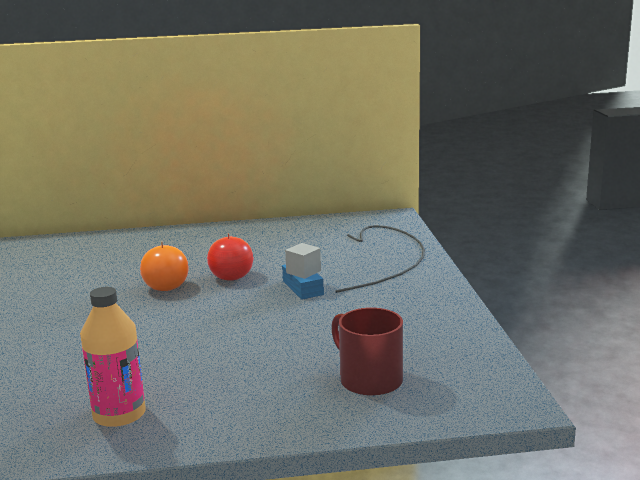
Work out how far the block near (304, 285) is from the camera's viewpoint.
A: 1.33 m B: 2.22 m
A
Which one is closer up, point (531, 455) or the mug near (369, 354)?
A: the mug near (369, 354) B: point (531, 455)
A
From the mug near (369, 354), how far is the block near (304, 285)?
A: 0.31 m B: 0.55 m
A
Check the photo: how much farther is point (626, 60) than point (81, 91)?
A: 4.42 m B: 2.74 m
A
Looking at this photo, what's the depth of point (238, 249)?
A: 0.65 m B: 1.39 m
B
